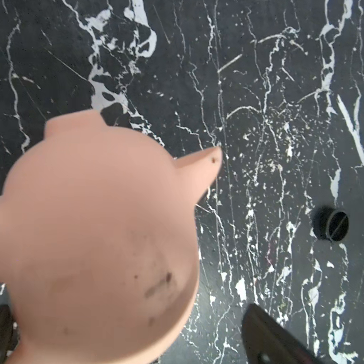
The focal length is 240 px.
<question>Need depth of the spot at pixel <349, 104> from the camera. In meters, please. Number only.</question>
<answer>0.284</answer>
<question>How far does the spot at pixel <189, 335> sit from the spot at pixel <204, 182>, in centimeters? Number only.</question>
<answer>16.7</answer>
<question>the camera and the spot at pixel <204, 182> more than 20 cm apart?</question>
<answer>No</answer>
